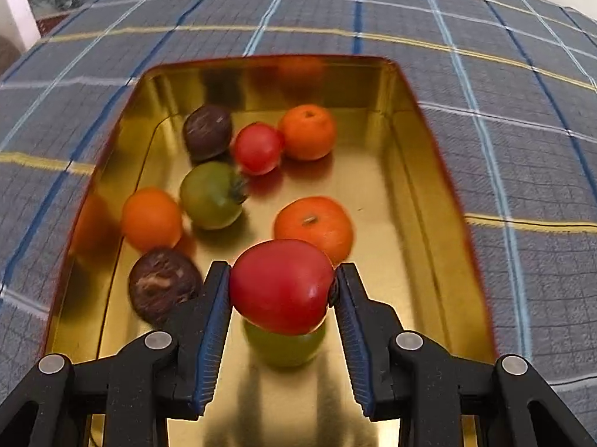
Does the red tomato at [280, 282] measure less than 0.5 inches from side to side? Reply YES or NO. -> NO
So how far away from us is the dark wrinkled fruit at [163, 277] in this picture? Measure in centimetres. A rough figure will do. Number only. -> 16
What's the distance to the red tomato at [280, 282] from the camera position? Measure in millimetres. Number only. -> 99
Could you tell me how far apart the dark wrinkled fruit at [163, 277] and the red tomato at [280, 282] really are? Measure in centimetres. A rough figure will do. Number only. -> 8
